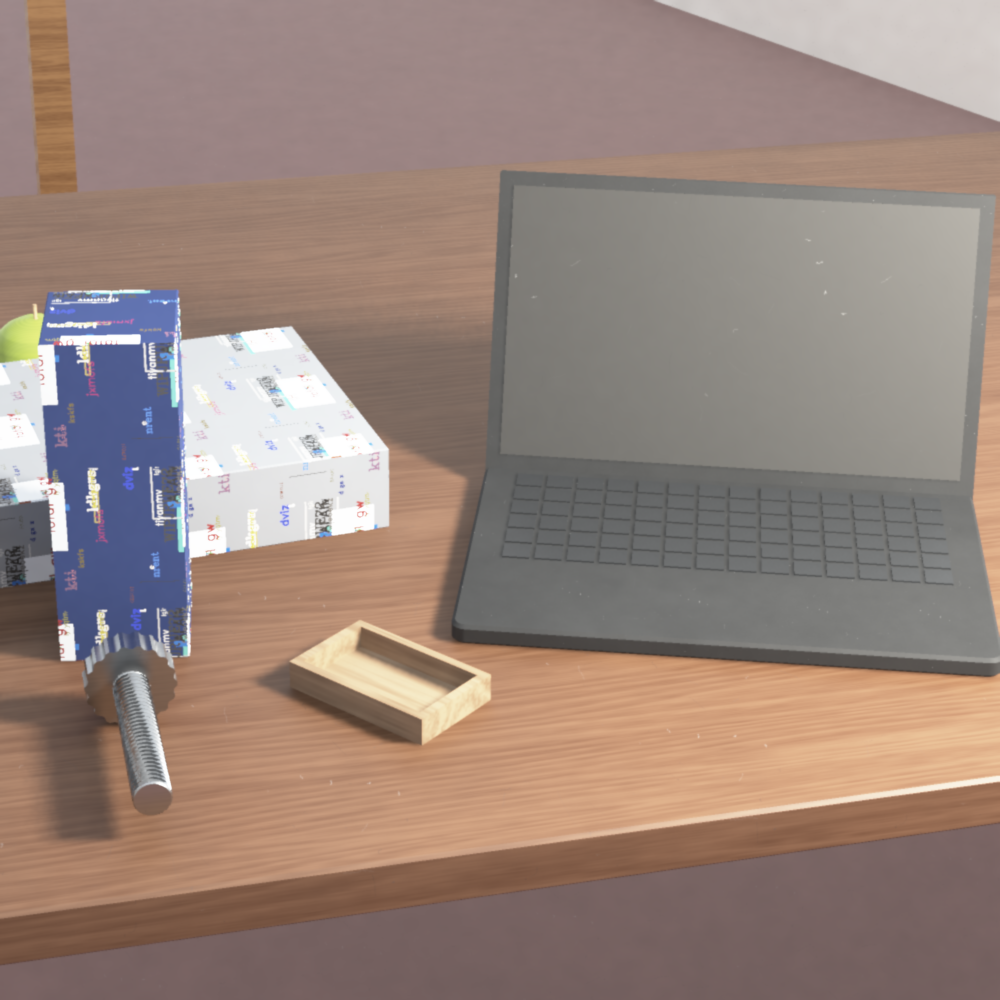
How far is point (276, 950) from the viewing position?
7.061 feet

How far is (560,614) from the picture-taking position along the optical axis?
1.320m

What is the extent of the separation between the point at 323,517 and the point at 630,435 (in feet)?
0.671

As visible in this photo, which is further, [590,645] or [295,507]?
[295,507]

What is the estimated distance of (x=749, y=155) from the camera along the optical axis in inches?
82.29

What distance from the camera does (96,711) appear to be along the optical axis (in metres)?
1.220

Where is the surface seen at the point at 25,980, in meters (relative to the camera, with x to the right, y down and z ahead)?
(-0.426, 0.432, 2.106)

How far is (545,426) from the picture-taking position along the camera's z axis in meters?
1.480

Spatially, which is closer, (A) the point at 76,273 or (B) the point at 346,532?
(B) the point at 346,532

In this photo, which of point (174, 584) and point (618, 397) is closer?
point (174, 584)

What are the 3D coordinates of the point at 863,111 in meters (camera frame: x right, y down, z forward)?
(0.695, -0.743, 4.481)

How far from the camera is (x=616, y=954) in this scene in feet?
7.078

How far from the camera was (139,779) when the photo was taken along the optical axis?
1.128 meters

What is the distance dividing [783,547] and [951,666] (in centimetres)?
14.7

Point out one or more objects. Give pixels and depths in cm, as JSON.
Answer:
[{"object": "tray", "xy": [390, 681], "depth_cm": 126.8}, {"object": "box", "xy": [116, 467], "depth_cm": 123.6}]

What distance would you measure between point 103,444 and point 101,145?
307.9 centimetres

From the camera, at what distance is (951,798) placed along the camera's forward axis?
1.200 meters

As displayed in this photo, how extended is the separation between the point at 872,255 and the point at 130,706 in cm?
55.7
